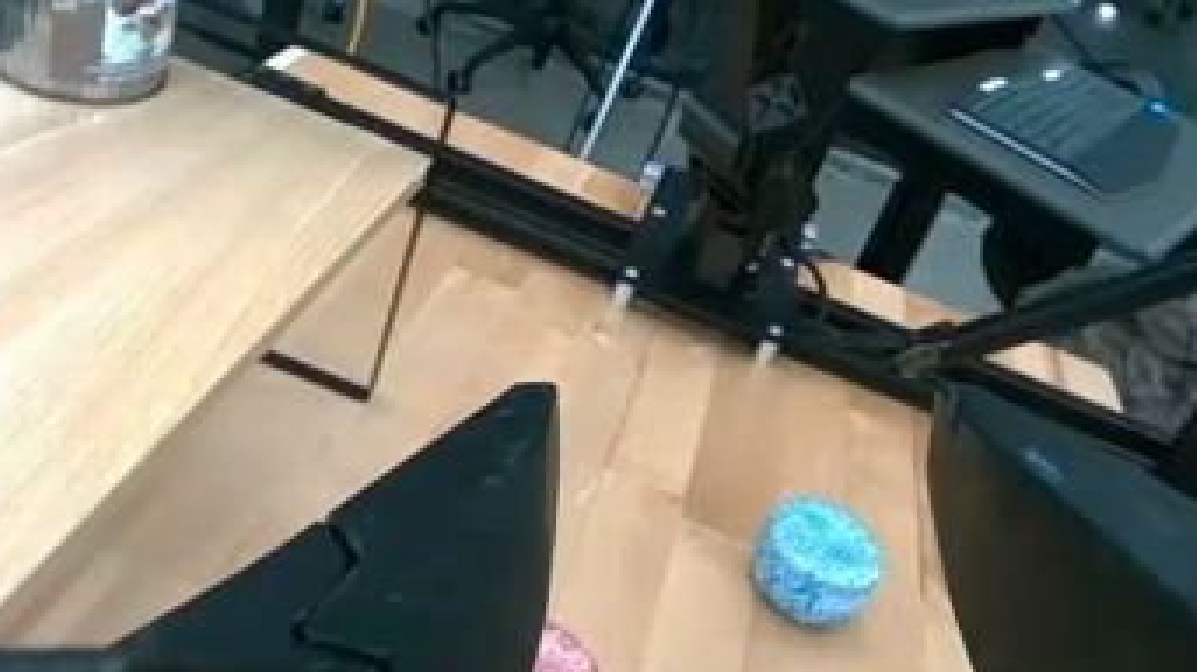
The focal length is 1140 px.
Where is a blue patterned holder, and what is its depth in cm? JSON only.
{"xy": [817, 572], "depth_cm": 55.7}
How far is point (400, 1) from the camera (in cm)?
341.3
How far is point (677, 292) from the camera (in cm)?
78.5
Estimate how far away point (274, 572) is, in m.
0.067
